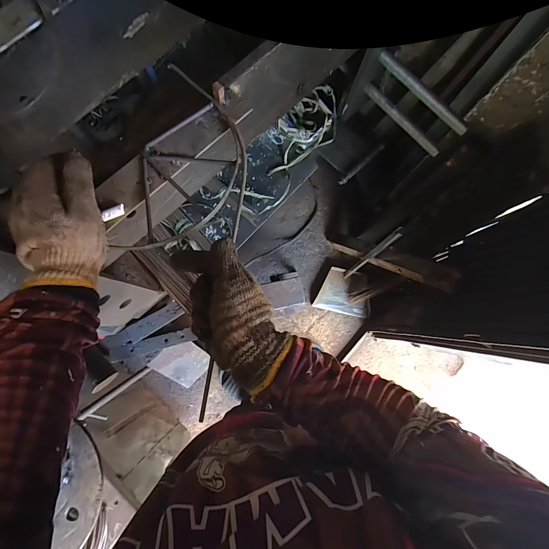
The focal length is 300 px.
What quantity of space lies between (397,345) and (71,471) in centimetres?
118.7

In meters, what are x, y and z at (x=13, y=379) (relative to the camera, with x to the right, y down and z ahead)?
(-0.210, 0.085, 0.238)

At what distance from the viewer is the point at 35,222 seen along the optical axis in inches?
11.44

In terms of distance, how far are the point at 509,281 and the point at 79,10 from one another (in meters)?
0.984

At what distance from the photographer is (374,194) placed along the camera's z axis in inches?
51.01

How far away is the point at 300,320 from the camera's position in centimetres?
126.6

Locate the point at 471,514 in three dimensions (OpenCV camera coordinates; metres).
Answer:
(0.122, 0.148, 0.182)

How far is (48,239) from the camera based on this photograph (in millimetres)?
292

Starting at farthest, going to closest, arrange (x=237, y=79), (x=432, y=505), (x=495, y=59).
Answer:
(x=495, y=59) → (x=237, y=79) → (x=432, y=505)

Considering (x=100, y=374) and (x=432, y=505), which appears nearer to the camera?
(x=432, y=505)

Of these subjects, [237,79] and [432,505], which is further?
[237,79]

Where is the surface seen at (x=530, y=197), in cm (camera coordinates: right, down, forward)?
(74.3, -22.3, 85.7)

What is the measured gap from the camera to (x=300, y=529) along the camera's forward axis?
200 mm

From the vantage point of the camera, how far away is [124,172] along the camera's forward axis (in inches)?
14.10

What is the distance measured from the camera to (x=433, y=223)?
3.132 feet

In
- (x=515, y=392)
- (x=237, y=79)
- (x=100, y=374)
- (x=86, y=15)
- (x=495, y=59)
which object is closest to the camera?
(x=100, y=374)

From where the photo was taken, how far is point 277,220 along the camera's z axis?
1.332m

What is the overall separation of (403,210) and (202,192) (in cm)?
69.2

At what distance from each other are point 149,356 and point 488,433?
3.892 ft

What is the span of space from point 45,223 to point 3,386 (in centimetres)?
15.0

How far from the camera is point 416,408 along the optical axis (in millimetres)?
290

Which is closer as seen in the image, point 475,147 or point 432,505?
point 432,505

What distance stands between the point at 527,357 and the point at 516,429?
0.663m
